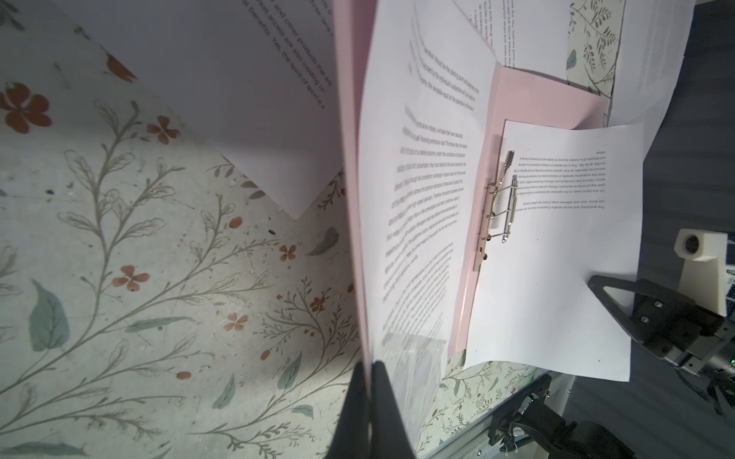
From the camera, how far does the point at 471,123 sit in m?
0.230

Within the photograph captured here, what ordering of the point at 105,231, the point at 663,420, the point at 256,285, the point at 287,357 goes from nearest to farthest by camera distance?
the point at 105,231, the point at 256,285, the point at 287,357, the point at 663,420

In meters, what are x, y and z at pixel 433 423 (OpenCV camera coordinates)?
(0.090, 0.248, 0.352)

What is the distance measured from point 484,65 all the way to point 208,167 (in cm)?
23.3

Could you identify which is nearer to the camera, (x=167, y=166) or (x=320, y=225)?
(x=167, y=166)

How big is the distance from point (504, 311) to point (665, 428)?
1.965ft

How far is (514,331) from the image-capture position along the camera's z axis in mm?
354

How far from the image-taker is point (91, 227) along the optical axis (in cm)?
12.5

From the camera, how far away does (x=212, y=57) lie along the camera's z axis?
0.132 m

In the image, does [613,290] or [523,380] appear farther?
[523,380]

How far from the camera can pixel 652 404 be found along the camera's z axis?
0.576 meters

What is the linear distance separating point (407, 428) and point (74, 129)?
30.6 cm

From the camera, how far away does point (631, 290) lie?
305 mm

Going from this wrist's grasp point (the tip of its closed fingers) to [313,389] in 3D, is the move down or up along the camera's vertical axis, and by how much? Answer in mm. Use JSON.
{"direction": "down", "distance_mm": 79}

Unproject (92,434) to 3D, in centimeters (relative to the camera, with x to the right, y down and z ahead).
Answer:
(-15.8, 11.0, 14.7)

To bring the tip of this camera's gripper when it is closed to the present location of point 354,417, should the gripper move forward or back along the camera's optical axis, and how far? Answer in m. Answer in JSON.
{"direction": "back", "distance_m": 0.026}

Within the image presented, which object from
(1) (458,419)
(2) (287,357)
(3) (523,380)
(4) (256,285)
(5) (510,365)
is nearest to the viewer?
(4) (256,285)

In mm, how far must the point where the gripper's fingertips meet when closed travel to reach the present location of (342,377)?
167

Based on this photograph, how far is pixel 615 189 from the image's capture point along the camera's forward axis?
1.027 feet

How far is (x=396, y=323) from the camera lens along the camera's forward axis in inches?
5.43

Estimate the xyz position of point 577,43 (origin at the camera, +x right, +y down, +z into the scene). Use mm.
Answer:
(245, -203, 300)

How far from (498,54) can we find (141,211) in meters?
0.297

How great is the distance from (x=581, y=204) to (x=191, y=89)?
1.335 ft

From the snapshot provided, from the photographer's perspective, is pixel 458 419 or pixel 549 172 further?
pixel 458 419

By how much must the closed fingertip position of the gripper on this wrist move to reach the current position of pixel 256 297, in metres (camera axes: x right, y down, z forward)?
(-0.076, -0.007, 0.083)

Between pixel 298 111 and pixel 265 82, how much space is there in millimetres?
23

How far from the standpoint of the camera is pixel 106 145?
0.396 feet
